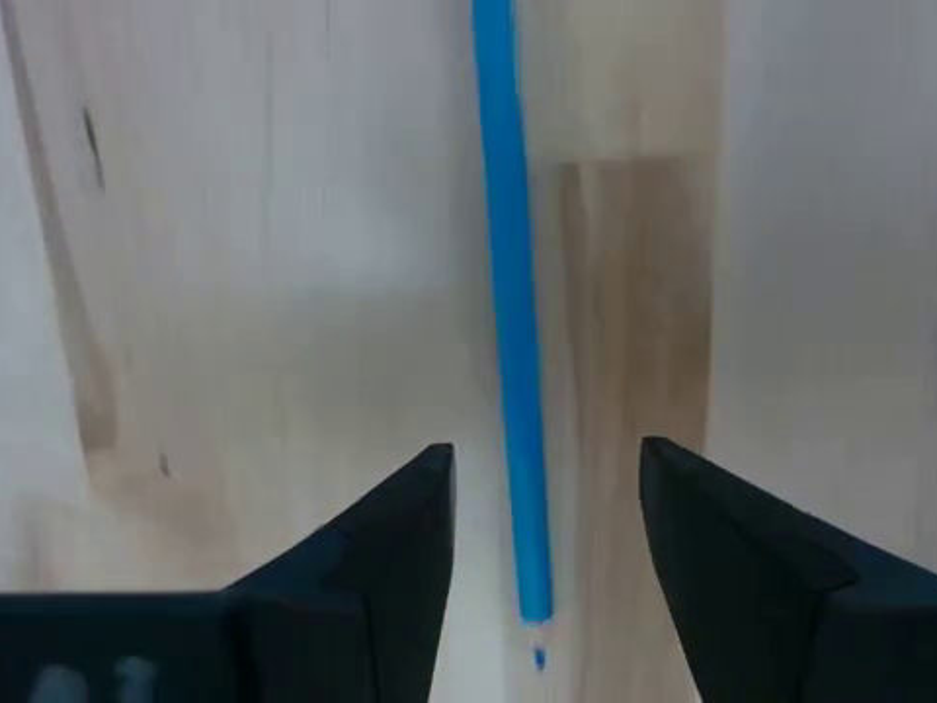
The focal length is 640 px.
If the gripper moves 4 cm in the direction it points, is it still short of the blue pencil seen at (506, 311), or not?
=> no
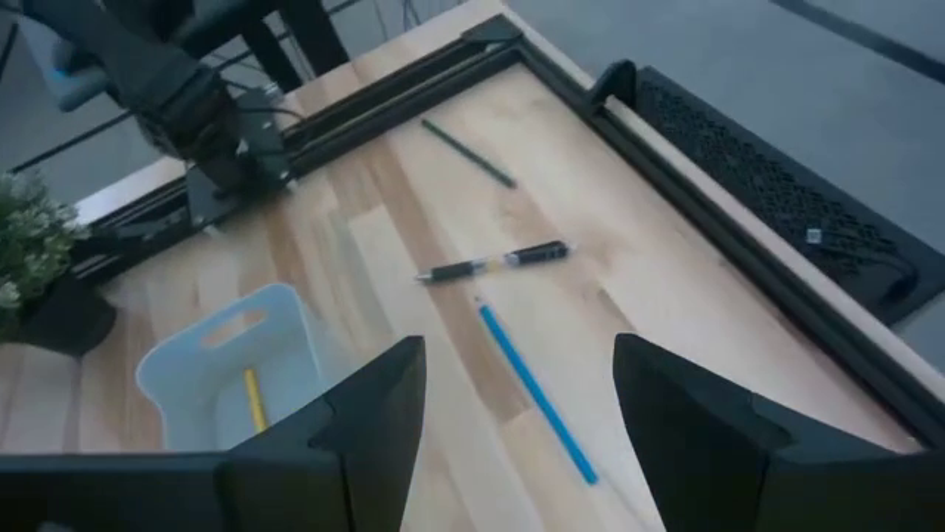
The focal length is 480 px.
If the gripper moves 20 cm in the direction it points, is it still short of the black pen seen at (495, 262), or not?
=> yes
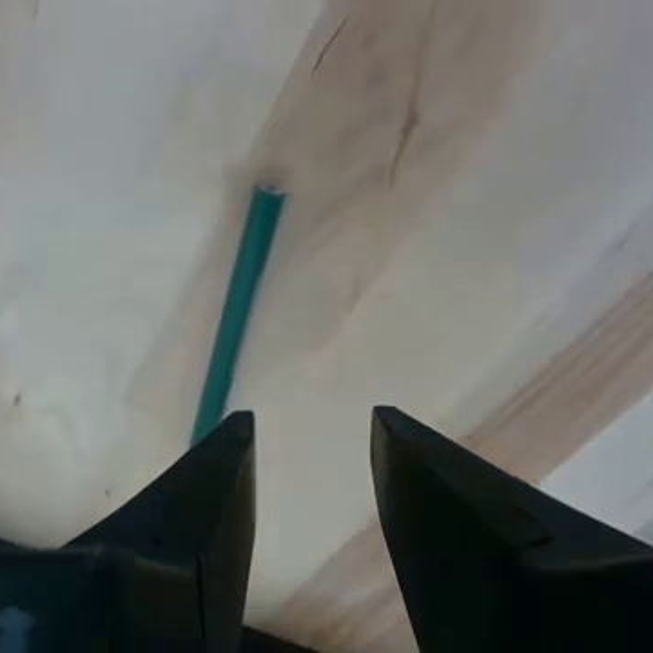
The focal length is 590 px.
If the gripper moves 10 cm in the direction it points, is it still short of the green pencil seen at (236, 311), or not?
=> no
